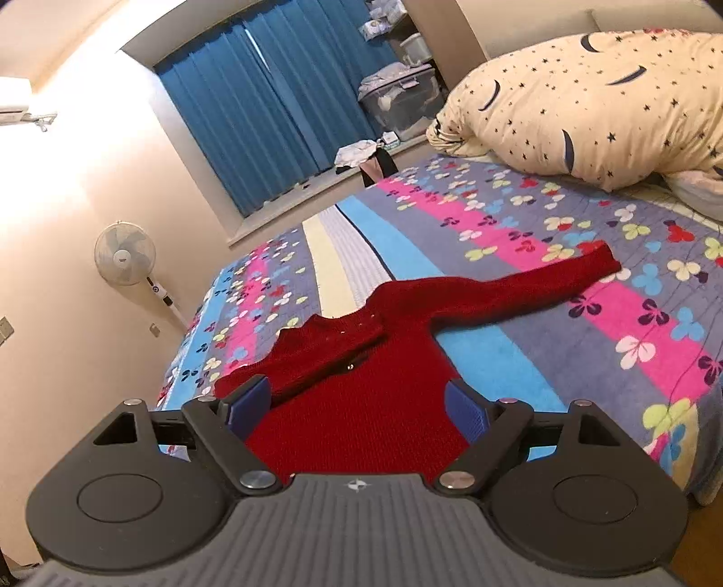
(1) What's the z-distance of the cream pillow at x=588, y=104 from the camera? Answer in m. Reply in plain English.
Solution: The cream pillow at x=588, y=104 appears at a camera distance of 0.6 m.
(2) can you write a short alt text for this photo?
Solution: a gripper faces a red long-sleeved top spread out on a bed with a colorful floral sheet.
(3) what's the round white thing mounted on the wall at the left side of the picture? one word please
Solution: fan
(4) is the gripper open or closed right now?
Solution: the gripper is open, with a wide gap between its two fingers.
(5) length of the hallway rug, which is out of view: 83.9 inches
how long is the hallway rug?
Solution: 83.9 inches
